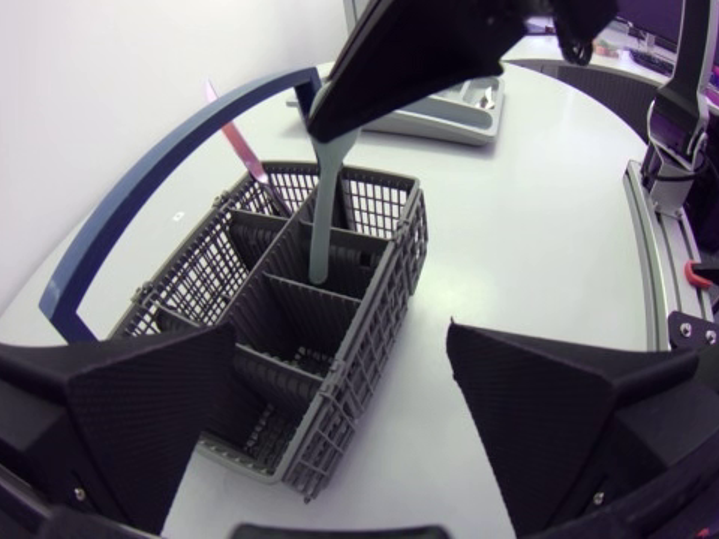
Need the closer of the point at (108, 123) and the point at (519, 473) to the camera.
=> the point at (519, 473)
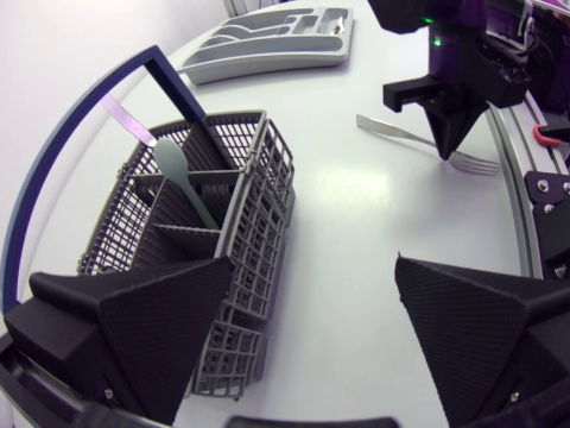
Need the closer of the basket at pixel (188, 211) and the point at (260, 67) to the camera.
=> the basket at pixel (188, 211)
